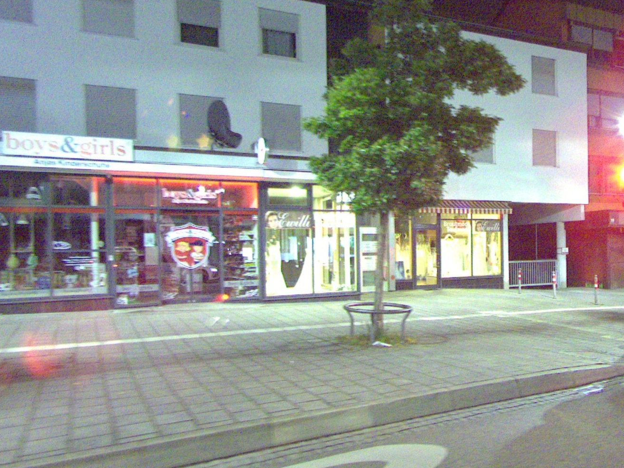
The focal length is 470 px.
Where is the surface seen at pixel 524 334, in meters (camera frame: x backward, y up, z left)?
(-8.21, -1.78, -3.90)

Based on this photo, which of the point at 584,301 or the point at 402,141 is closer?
the point at 402,141

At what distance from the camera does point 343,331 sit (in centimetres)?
828

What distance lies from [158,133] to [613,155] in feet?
66.3

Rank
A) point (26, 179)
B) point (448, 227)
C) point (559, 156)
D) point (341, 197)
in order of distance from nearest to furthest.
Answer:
1. point (341, 197)
2. point (26, 179)
3. point (448, 227)
4. point (559, 156)

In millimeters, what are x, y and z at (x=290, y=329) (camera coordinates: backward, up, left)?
(-8593, -1675, 380)

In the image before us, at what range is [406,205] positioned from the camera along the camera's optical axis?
7939mm

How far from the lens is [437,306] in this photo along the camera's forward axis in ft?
38.5

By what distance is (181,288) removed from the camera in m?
14.5

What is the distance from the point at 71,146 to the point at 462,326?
877cm

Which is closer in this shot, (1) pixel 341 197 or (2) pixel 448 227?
(1) pixel 341 197

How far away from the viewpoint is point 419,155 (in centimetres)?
678

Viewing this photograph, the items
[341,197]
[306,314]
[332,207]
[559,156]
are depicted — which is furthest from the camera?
[559,156]

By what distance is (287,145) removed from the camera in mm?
15949

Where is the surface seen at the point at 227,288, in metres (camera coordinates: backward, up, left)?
(-13.56, -1.49, 2.36)

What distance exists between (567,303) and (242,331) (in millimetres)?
9988

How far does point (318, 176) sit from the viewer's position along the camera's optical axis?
837cm

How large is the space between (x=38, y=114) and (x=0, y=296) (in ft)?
18.3

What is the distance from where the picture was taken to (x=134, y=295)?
37.7 ft

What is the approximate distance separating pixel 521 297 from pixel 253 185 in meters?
8.92

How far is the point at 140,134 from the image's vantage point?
14593 millimetres

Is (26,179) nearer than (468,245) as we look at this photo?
Yes

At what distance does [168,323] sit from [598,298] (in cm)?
1357
